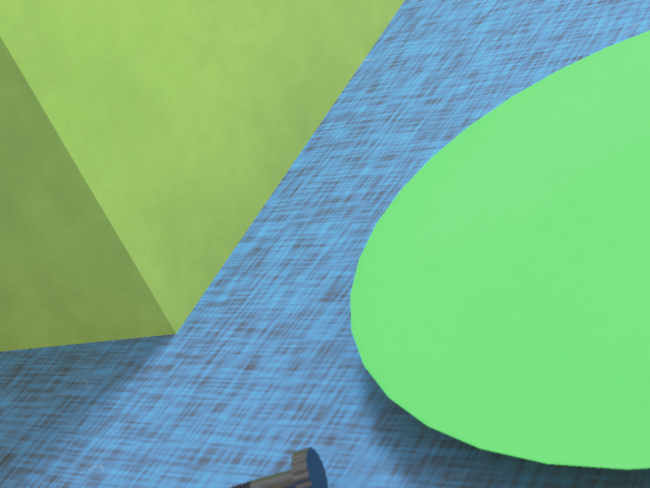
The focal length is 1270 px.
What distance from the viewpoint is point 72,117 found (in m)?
0.404

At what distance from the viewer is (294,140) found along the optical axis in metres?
0.515

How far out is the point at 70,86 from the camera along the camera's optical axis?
40.5 centimetres

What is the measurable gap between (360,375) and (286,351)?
0.035 meters

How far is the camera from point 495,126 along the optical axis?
42.9 cm

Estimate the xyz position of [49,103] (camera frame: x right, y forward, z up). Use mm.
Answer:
(-86, 396, 44)

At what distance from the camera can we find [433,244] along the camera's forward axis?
38.9 cm

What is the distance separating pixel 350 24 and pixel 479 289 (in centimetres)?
22.9

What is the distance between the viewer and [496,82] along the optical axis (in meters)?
0.495

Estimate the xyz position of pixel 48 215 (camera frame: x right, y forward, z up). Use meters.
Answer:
(-0.093, 0.423, 0.010)

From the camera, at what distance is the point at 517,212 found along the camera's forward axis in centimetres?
39.6

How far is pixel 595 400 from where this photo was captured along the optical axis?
30.3 centimetres

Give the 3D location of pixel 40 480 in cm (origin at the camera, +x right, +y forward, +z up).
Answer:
(-8.9, 39.4, -7.4)

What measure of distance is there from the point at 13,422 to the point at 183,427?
79 mm

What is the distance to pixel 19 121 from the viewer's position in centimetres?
40.1

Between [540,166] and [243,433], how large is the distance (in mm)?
129
